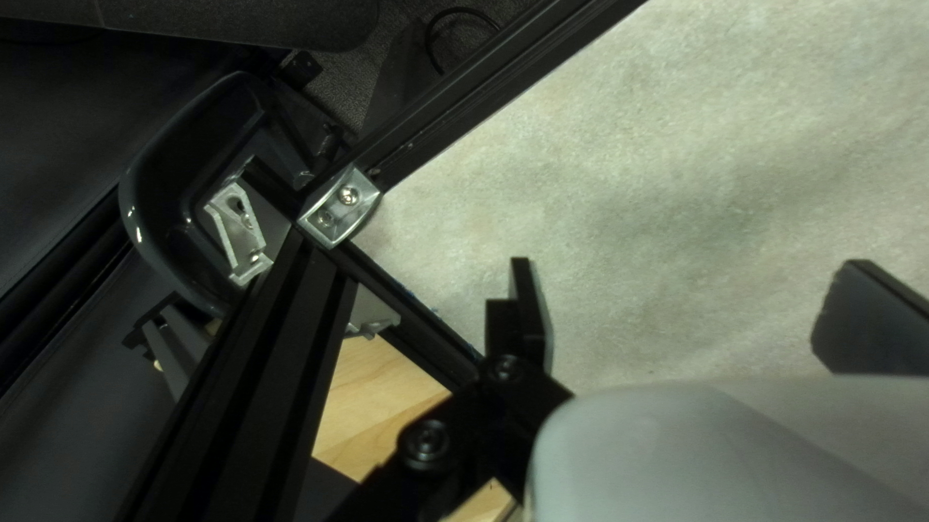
Q1. width of the metal corner bracket? Use centimetres.
A1. Probably around 2.0 cm.

Q2. Report the point-to-point distance between the metal corner bracket at (x=338, y=205) and the black frame rail at (x=455, y=92). Use centimetres.
A2. They're about 7.0 cm apart.

Q3. Estimate the camera's range to the black frame rail. Use centimetres.
A3. Around 20.6 cm.

